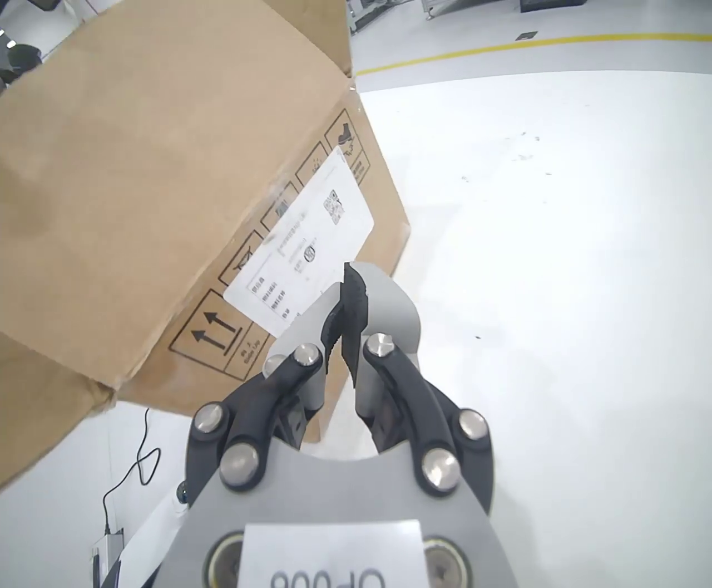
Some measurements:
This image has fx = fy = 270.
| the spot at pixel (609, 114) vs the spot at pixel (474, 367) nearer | the spot at pixel (474, 367) |
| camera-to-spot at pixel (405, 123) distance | 42.6 cm |
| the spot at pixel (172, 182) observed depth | 12.1 cm |
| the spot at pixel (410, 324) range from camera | 9.1 cm |
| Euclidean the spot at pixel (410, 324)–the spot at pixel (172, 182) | 12.2 cm |
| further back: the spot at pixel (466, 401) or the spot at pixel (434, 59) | the spot at pixel (434, 59) |
